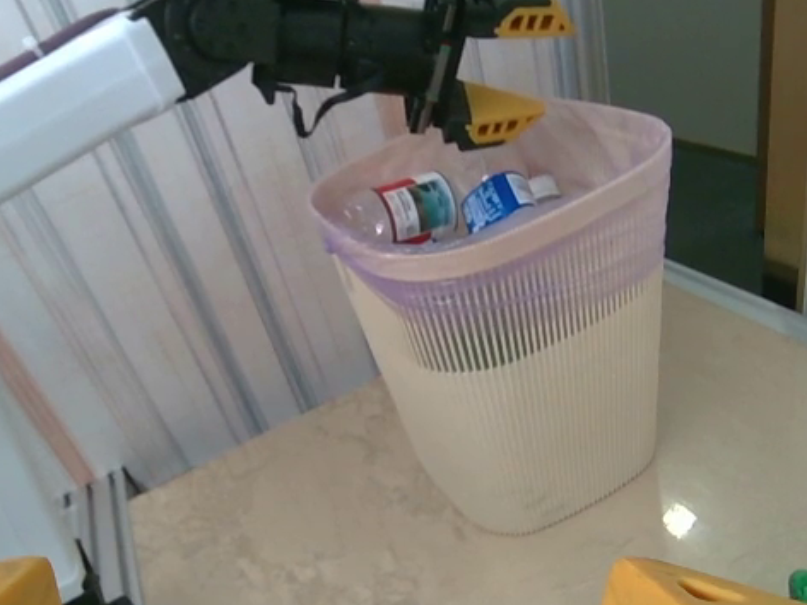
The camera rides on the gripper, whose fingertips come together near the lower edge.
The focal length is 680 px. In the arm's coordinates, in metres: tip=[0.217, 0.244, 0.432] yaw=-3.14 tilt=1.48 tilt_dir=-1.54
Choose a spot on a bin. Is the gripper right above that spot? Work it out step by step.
Bin: at (534, 352)
Spot straight below the gripper: below the image
Gap right in the image ≈ 0.088 m
Gap up in the image ≈ 0.341 m
Image right, in the arm's axes = (cos(yaw), sin(yaw)) = (cos(-3.14), sin(-3.14)) = (-1.000, -0.002)
Image up, in the arm's axes = (-sin(yaw), cos(yaw)) = (0.002, -1.000)
Move = gap right × image right + gap up × image up = 0.088 × (-1.000, -0.002) + 0.341 × (0.002, -1.000) = (-0.087, -0.341) m
Goal = tip + move = (0.217, 0.244) + (-0.087, -0.341) = (0.130, -0.097) m
Distance to move = √((-0.087)² + (-0.341)²) = 0.352 m
Lined up (within 0.02 m)? 0.352 ≥ 0.02, so no
